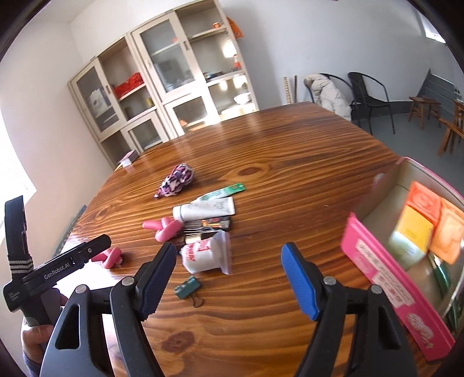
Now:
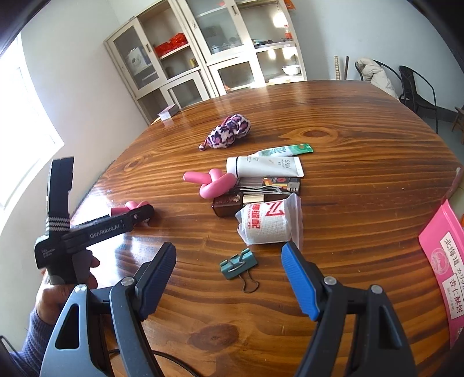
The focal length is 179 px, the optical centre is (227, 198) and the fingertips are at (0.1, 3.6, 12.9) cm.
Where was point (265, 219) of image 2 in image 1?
[197, 253]
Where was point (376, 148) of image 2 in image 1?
[305, 173]
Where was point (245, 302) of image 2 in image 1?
[195, 314]
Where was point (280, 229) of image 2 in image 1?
[209, 260]
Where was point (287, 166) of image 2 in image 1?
[221, 207]
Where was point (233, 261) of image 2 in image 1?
[183, 286]
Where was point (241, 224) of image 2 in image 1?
[183, 259]
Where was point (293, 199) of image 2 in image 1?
[220, 235]
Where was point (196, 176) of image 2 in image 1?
[152, 224]
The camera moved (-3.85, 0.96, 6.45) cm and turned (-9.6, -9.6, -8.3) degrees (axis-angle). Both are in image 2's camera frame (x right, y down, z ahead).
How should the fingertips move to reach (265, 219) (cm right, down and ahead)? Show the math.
Match in image 1: (197, 253)
Lens distortion: too large to triangulate
Estimated depth: about 14.6 cm
Right of the camera = (x - centre x) * depth / focal length = (265 - 227) * 14.6 / 179 = 3.1 cm
Down from the camera = (y - centre y) * depth / focal length = (219 - 198) * 14.6 / 179 = 1.7 cm
From the fingertips = (right, down, depth) - fingertips = (3.1, 1.7, 14.6) - (0.1, 3.6, 12.9) = (3.0, -1.9, 1.7) cm
Is that point where the fingertips would close? no
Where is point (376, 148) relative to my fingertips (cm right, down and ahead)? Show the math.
Match in image 1: (305, 173)
Lens distortion: too large to triangulate
Estimated depth: about 19.8 cm
Right of the camera: about 23.3 cm
Down from the camera: about -7.7 cm
From the fingertips = (right, down, depth) - fingertips = (23.3, -7.7, 19.8) - (0.1, 3.6, 12.9) = (23.2, -11.3, 6.9) cm
Is that point where the fingertips would close? no
